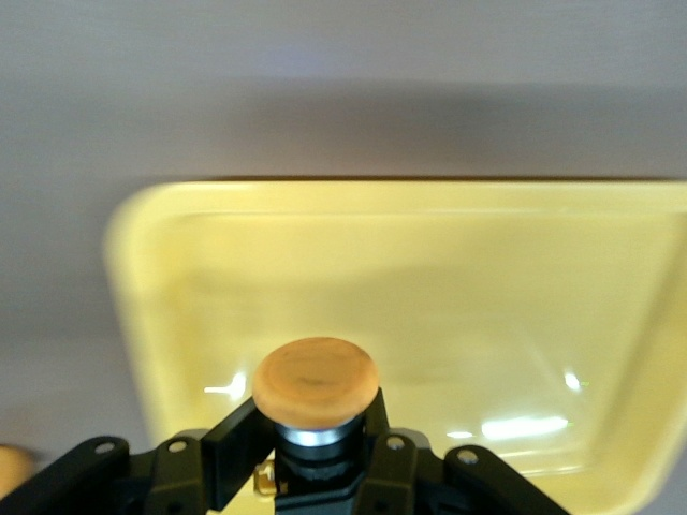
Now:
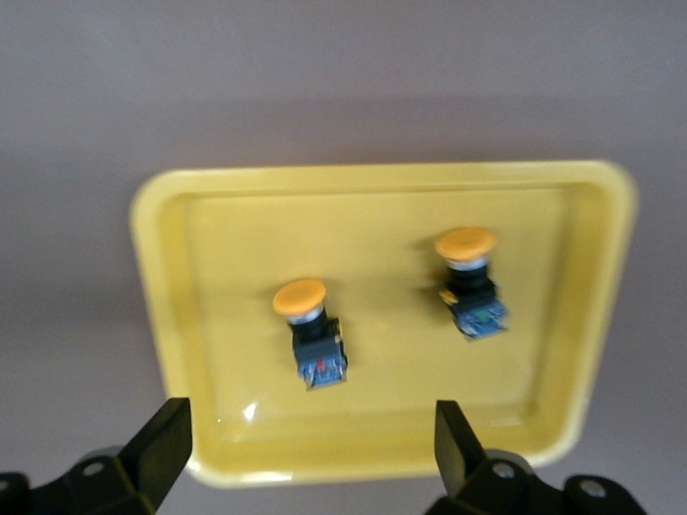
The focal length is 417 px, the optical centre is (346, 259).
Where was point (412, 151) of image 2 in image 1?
[509, 152]
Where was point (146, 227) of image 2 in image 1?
[122, 258]
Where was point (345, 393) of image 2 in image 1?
hidden
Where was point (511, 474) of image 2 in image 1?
on the gripper
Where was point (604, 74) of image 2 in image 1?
out of view
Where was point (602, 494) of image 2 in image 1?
on the gripper
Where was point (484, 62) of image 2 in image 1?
[633, 23]
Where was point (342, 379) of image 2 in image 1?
hidden
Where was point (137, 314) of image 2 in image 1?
[112, 361]
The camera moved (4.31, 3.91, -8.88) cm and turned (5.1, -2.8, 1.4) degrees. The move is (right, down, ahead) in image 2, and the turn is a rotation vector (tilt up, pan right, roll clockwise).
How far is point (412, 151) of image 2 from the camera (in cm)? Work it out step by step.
Match in image 1: (509, 152)
Lens distortion: small
Without the rotation = (509, 152) rotated by (-5.1, 2.8, -1.4) degrees = (527, 185)
Disparity in x = 527 − 412 = 115 px
Pixels from centre = 527 − 346 = 181 px
Depth = (focal length × move right − pixels from centre × move ahead) ÷ disparity = (417 × 4.31 − 181 × (-8.88)) ÷ 115 = (1797.27 − (-1607.28)) ÷ 115 = 3404.55 ÷ 115 = 29.6 cm
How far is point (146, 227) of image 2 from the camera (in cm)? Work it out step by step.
Match in image 1: (122, 258)
Lens distortion: small
Without the rotation = (122, 258) rotated by (-5.1, 2.8, -1.4) degrees = (147, 300)
Disparity in y = 300 − 227 = 73 px
Pixels from centre = 300 − 259 = 41 px
Depth = (focal length × move down − pixels from centre × move ahead) ÷ disparity = (417 × 3.91 − 41 × (-8.88)) ÷ 73 = (1630.47 − (-364.08)) ÷ 73 = 1994.55 ÷ 73 = 27.3 cm
